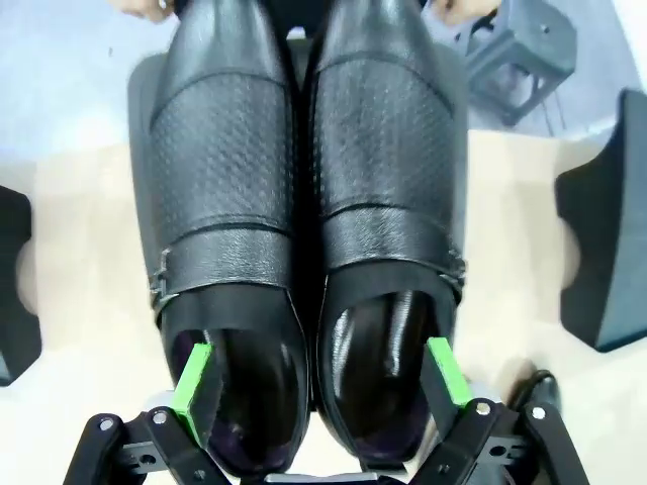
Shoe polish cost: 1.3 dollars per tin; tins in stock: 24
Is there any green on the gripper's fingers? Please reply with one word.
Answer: Yes
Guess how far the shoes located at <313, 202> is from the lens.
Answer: Around 6.3 in.
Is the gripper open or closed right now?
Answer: It is open.
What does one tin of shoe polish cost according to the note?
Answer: One tin of shoe polish costs 1.3 dollars.
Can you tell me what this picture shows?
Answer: A pair of black leather slip-on shoes with side buckles sits on a dark support over a pale surface, with black and green gripper fingers reaching in from the bottom.
